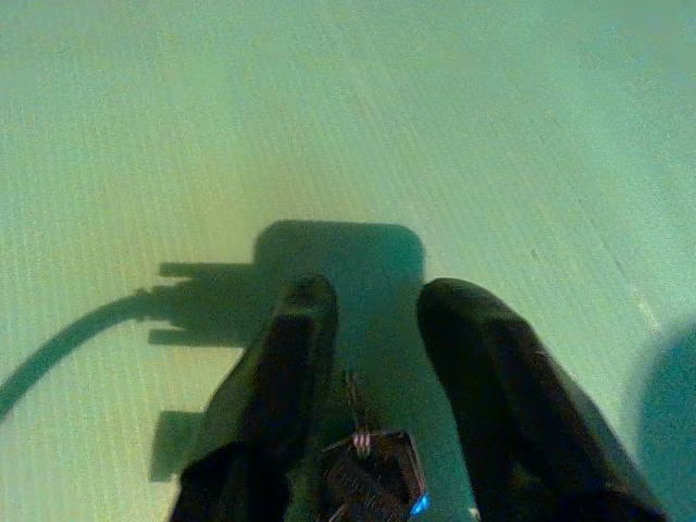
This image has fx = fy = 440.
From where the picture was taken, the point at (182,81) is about 14.4 centimeters away.
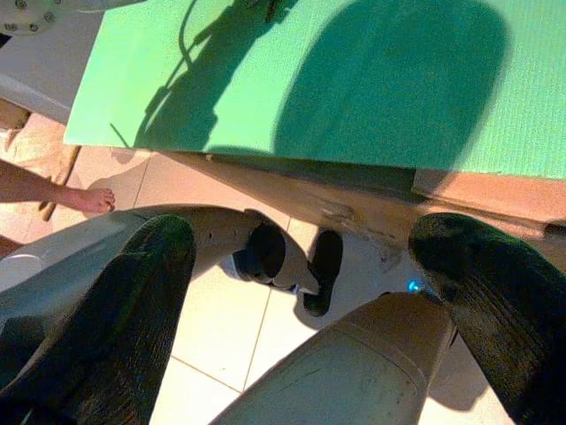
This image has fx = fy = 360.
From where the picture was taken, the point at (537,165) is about 20.2 centimeters away.
